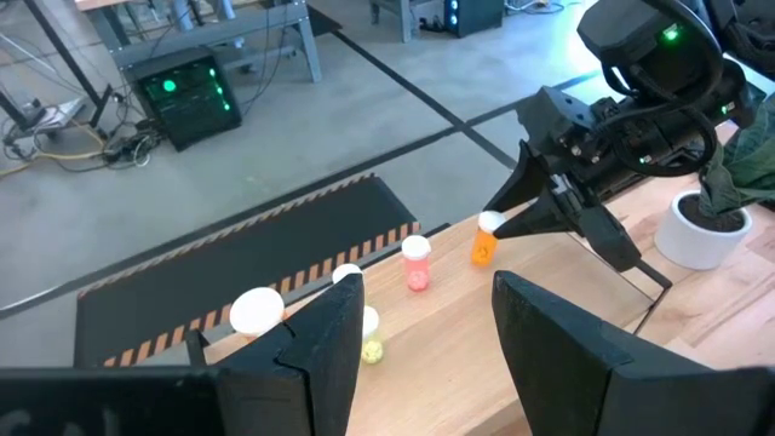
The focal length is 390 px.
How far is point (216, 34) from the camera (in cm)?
243.1
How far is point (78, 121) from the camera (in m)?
2.62
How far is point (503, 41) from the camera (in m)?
3.11
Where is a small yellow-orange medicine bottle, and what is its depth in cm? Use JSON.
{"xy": [491, 218], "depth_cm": 38.2}
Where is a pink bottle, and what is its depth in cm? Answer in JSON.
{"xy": [415, 246], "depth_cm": 37.9}
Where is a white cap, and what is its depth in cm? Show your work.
Pixel: (257, 313)
Edge pixels: (231, 325), (281, 300)
Apparent span = √((281 - 231)² + (325 - 300)²) = 56 px
Actual span ≈ 4.5 cm
Depth = focal length × actual span / apparent span = 390 × 4.5 / 56 = 31.3 cm
